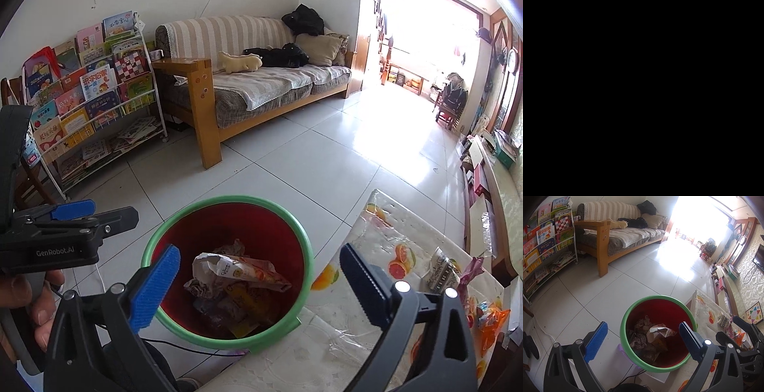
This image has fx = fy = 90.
What's the distance to the pink snack carton at column 658, row 332 from the camera position?
about 0.240 metres
Estimate the camera's range to the surface at column 668, row 284.
about 1.127 metres
How far off is the surface at column 670, row 223 from whoever took this picture?
about 1.754 metres
From this vantage point, how far off is the surface at column 621, row 248?
about 0.872 metres
distance from camera to the surface at column 610, row 348?
about 0.555 metres
